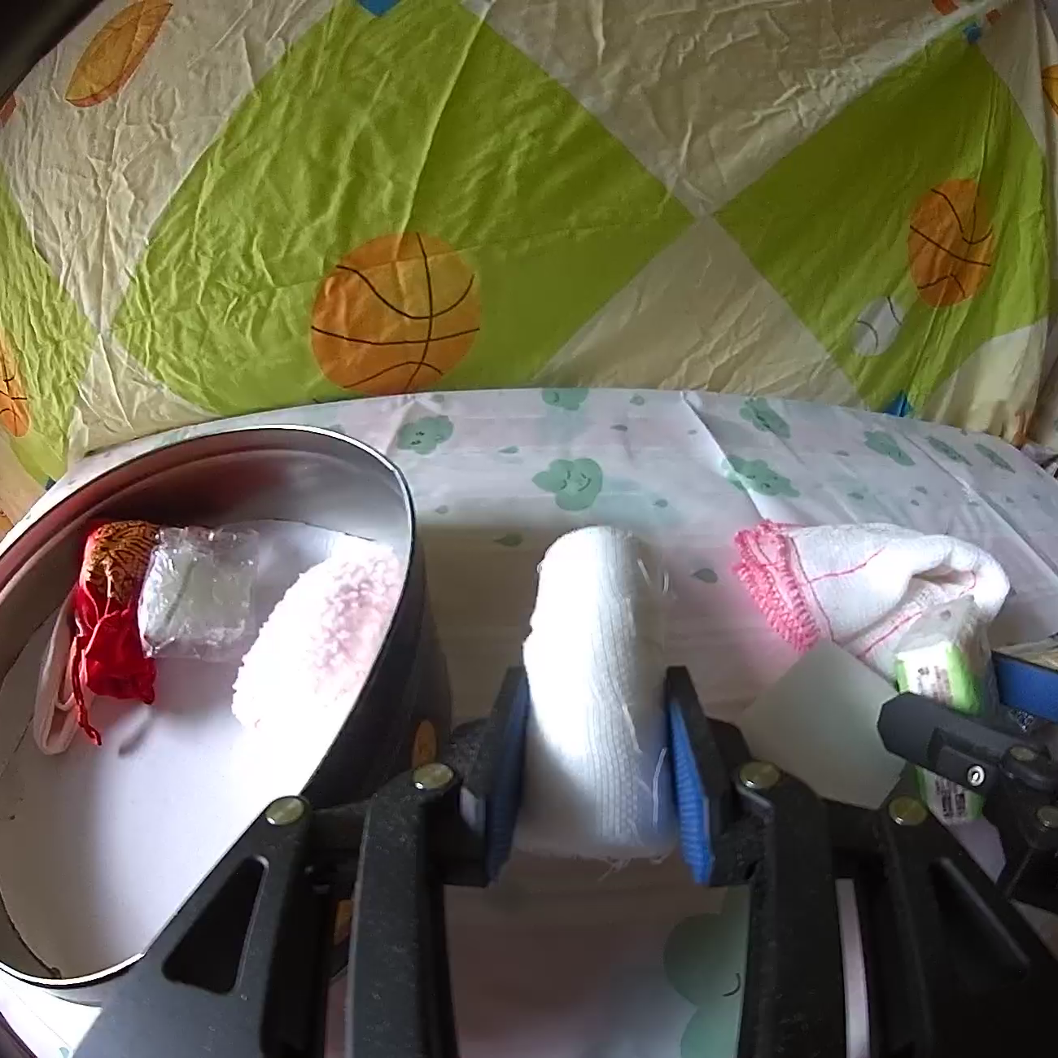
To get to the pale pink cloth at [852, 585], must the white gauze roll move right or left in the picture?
Right

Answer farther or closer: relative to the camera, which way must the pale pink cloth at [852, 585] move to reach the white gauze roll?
Closer

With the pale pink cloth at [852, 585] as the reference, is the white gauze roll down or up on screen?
Down

